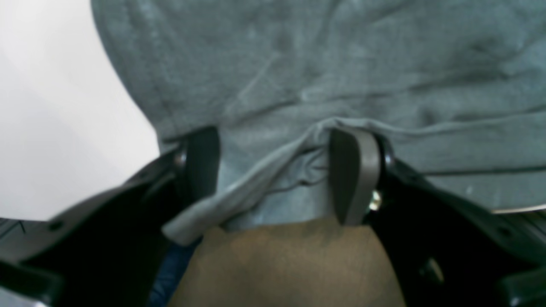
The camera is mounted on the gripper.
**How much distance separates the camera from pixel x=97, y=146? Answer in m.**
0.120 m.

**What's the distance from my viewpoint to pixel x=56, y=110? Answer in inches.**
4.5 in.

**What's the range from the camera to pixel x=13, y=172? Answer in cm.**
12.7 cm.

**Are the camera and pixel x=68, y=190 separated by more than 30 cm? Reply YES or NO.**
NO.

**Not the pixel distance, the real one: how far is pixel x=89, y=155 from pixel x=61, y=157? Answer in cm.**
1.6 cm.

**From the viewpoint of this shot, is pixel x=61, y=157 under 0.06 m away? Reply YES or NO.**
NO.

